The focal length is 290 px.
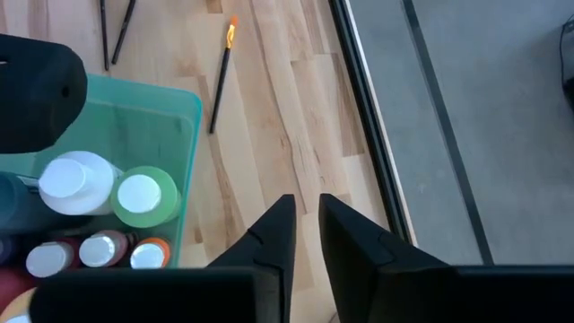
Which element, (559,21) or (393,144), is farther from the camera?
(559,21)

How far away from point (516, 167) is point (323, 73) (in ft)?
6.182

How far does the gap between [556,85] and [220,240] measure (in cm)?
265.6

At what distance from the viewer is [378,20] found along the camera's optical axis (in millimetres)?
1653

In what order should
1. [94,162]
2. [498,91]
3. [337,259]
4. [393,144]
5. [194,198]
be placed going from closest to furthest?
[337,259]
[94,162]
[194,198]
[393,144]
[498,91]

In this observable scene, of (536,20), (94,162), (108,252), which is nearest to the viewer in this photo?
(94,162)

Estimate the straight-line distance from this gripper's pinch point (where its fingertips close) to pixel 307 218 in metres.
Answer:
0.312

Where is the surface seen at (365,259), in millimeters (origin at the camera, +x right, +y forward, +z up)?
(18, 65, -22)

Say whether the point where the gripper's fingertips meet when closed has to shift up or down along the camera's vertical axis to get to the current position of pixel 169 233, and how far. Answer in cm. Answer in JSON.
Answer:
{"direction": "down", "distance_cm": 6.8}

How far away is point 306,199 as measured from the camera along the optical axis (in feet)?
1.373

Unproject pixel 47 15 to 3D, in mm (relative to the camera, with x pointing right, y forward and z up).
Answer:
(-299, 363, 180)

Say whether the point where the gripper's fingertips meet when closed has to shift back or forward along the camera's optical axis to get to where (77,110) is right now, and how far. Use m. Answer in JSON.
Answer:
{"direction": "forward", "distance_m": 0.054}

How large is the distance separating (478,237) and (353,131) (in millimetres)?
1529

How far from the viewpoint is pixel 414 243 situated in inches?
17.48

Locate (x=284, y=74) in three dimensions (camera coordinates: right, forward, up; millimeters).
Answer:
(-1, 447, 130)

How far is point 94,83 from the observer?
1.073ft

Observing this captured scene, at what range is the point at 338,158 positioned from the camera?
1.465ft

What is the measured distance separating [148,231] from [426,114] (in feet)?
5.372

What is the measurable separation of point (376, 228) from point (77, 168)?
0.207m

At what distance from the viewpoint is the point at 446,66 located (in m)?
1.752

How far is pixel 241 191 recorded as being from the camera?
39.4 cm

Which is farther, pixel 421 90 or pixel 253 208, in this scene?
pixel 421 90

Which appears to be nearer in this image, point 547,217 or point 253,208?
point 253,208

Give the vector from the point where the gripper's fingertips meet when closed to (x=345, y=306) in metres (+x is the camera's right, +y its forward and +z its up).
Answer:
(0.006, -0.030, -0.022)

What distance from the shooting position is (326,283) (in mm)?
403

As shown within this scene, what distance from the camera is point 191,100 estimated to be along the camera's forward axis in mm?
392

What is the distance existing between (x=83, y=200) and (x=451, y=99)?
75.54 inches
